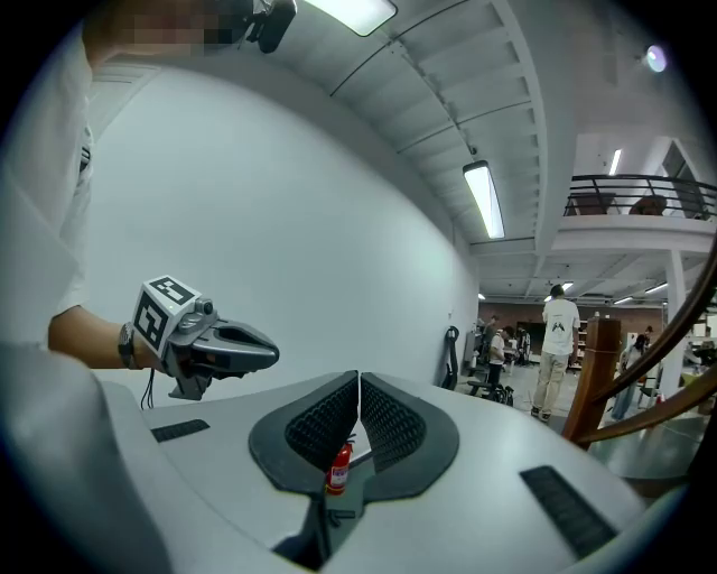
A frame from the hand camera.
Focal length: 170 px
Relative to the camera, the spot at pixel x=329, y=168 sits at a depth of 0.82 metres.
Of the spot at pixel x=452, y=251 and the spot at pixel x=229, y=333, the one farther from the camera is the spot at pixel x=452, y=251.
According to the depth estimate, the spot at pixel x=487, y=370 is 2.36 metres from the camera.
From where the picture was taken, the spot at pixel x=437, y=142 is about 1.09 metres away.
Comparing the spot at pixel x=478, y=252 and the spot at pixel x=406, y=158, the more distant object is the spot at pixel x=478, y=252.
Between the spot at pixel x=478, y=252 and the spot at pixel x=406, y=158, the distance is 2.31 metres.
